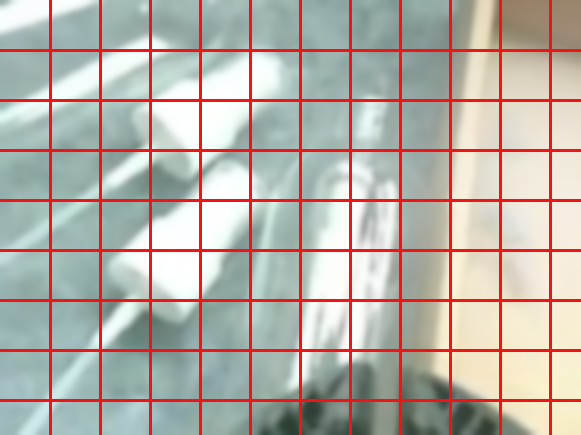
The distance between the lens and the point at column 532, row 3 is 0.287 m.
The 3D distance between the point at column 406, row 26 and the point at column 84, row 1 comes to 0.092 m.
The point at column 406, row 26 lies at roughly 0.295 m from the camera.
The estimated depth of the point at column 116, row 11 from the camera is 0.285 m.
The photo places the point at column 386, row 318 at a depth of 0.256 m.
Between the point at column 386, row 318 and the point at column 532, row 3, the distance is 0.109 m.
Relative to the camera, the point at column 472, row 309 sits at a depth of 0.258 m.
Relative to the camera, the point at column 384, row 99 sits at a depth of 0.283 m.
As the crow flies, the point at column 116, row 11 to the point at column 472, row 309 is 0.131 m.
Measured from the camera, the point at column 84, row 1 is 0.285 m away.
